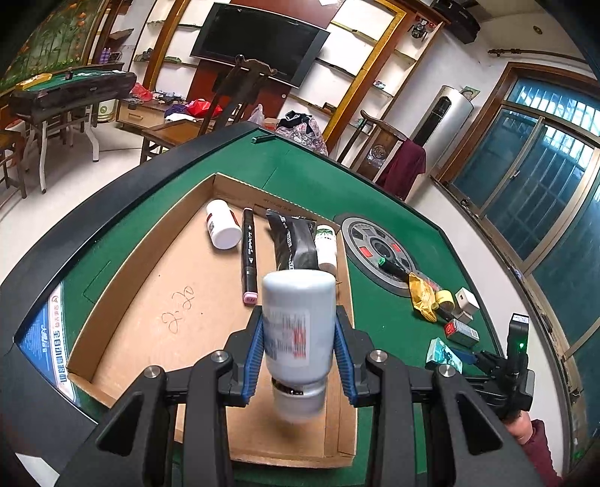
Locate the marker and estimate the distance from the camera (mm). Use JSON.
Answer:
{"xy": [248, 255], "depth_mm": 242}

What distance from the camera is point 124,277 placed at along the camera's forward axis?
0.14m

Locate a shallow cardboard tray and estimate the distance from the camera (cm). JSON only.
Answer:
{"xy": [124, 300], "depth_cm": 14.5}

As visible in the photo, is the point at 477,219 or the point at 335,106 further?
the point at 335,106

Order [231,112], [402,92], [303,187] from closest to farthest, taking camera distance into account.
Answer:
[303,187] < [231,112] < [402,92]

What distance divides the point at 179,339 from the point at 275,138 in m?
0.68

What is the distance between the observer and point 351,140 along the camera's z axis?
1.31 m

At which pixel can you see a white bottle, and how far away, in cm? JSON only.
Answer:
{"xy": [298, 330], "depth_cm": 8.8}

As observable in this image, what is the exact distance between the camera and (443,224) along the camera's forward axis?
1.66 metres

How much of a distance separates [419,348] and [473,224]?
5.177 feet

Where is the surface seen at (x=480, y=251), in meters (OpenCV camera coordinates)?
(1.238, -0.007, 1.218)

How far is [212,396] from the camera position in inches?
2.20

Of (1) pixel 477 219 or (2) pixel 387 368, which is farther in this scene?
(1) pixel 477 219

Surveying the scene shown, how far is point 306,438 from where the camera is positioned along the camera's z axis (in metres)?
0.14

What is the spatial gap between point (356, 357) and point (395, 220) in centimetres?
61.5

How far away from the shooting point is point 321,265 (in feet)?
0.90

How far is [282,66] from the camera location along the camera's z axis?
5.270 ft

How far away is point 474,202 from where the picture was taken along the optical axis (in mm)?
1488

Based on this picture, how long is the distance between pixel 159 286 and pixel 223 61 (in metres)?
2.41

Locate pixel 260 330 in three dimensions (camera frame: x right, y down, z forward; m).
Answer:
(-0.017, 0.034, 0.097)

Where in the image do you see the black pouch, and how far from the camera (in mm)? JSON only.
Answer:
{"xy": [294, 240], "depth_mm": 253}

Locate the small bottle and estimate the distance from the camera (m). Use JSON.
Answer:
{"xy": [223, 225], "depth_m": 0.230}
